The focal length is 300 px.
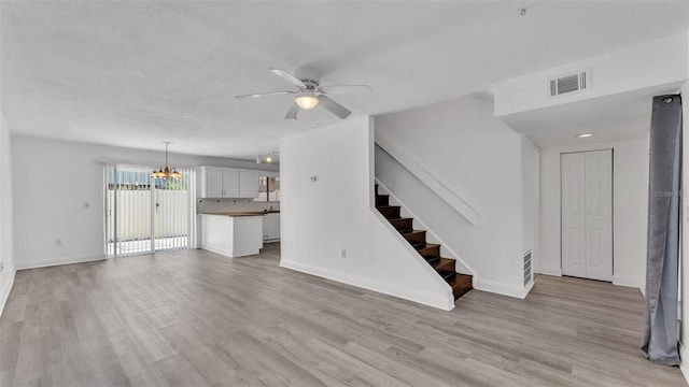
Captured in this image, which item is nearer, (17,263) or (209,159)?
(17,263)

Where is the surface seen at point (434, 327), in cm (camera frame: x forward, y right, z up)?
(296, 89, -132)

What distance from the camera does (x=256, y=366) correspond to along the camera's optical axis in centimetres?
231

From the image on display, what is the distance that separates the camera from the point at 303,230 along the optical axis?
530cm

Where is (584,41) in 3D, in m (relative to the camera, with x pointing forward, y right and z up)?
(2.25, 1.79, 1.14)

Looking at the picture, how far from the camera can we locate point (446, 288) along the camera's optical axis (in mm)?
3490

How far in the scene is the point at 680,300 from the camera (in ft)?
7.67

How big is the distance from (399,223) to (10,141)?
22.5 ft

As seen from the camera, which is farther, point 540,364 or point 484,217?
point 484,217

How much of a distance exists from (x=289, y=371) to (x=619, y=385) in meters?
2.30

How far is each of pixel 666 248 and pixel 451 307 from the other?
190cm

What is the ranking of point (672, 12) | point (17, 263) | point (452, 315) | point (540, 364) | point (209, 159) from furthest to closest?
point (209, 159)
point (17, 263)
point (452, 315)
point (540, 364)
point (672, 12)

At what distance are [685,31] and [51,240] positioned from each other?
9.05m

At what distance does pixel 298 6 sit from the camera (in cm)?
181

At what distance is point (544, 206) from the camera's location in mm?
4969

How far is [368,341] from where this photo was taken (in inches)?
106

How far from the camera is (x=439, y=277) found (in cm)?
361

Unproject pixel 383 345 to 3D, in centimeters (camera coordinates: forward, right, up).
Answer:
(261, 34, -132)

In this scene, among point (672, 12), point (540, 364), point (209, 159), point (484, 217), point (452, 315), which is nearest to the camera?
point (672, 12)

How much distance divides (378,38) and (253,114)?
2.44 meters

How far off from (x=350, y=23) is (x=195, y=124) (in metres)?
3.49

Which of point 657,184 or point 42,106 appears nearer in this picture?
point 657,184

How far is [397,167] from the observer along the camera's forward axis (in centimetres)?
519
